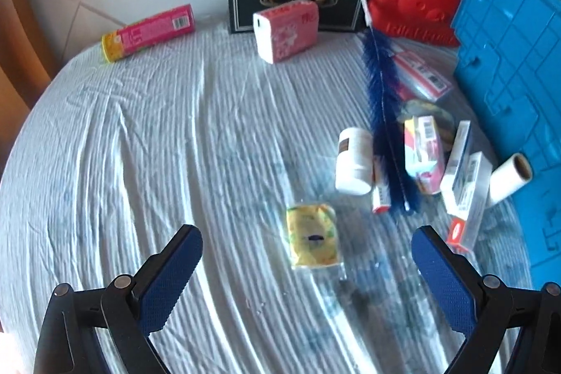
In the camera view, does sliding the white bottle at pixel <354, 166> away from the pink tube mean moving it left or right? right
Which of the pink tube or the white roll could the wrist camera touch with a longer straight move? the pink tube
If the centre marker had to be moved to sit on the pink tube, should the marker go left or right? left
After a horizontal flip of the picture, would the white roll sit further to the right or left than the yellow packet at pixel <313, 236>? left
If a card slides sideways across the lens and the white bottle at pixel <354, 166> is still visible after the white roll is hidden, which side did the card come from, right or left? right
If the only one of the pink tissue pack and the yellow packet at pixel <313, 236> left unmoved is the one nearest the lens, is the pink tissue pack left unmoved? no
